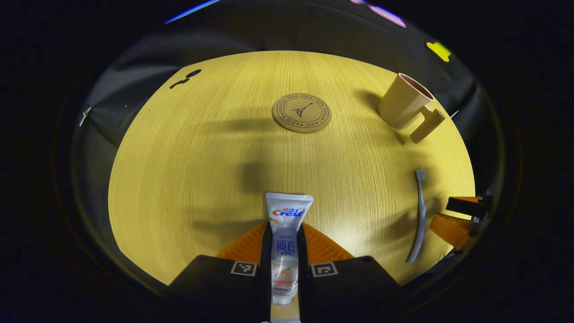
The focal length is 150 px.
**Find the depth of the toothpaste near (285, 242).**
Roughly 10.9 cm from the viewpoint.

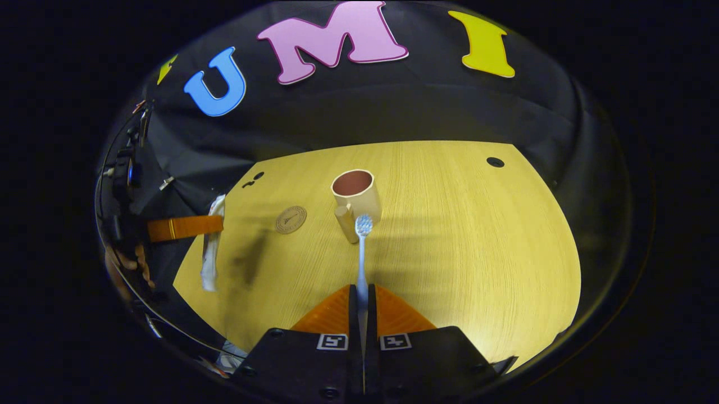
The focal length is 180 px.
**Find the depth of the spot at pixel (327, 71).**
Roughly 35.1 cm from the viewpoint.

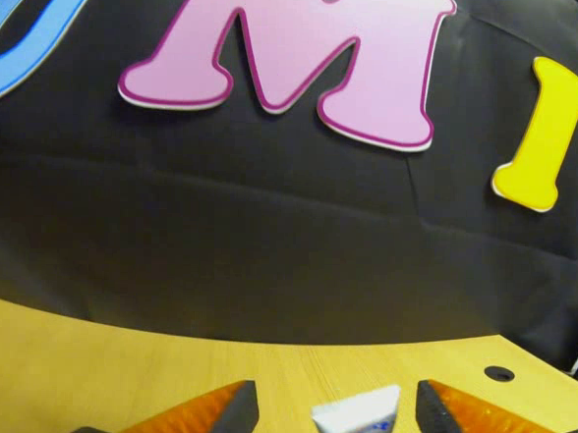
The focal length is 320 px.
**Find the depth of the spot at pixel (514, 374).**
Roughly 34.5 cm from the viewpoint.

